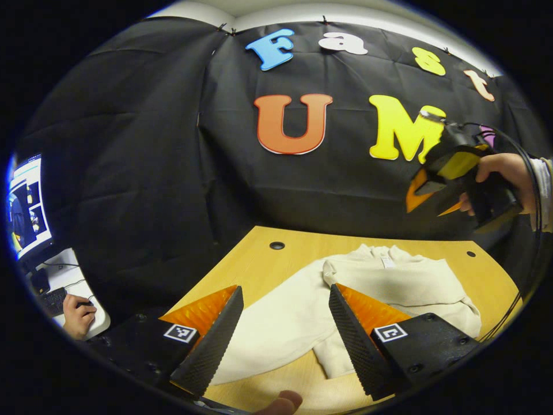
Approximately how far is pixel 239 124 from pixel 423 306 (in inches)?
34.02

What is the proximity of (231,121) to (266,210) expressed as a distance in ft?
1.422

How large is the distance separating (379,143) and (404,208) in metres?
0.293

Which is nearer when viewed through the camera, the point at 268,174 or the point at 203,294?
the point at 203,294

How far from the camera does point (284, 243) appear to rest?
0.625m

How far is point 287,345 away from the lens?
23.1 centimetres

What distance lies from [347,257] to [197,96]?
91.6 centimetres

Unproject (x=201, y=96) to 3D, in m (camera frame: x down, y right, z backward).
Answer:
(-0.549, -0.337, -0.620)

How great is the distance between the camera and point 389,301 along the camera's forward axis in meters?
0.300

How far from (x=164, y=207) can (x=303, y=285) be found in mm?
604

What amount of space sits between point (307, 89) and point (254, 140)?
1.022 ft

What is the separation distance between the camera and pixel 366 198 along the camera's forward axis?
60.5 centimetres

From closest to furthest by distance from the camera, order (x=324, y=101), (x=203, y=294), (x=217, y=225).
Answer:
(x=203, y=294) → (x=324, y=101) → (x=217, y=225)

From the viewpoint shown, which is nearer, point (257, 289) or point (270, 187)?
point (257, 289)

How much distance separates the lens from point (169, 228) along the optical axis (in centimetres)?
67.5

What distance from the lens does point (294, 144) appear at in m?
0.628

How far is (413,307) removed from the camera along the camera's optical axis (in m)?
0.255

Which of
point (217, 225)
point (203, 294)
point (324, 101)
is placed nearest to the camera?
point (203, 294)

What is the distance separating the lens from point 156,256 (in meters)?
0.663

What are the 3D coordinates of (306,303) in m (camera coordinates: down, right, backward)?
(0.227, 0.060, -0.332)

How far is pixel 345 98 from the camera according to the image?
20.84 inches

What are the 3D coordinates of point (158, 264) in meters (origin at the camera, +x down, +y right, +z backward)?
(0.287, -0.544, -0.674)
